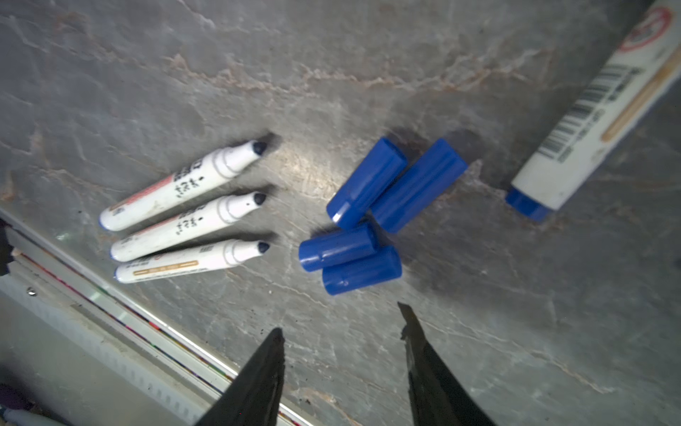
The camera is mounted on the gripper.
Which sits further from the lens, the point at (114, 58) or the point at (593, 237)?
point at (114, 58)
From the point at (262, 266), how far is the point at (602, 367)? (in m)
0.160
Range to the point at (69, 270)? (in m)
0.203
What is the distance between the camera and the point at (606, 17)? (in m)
0.062
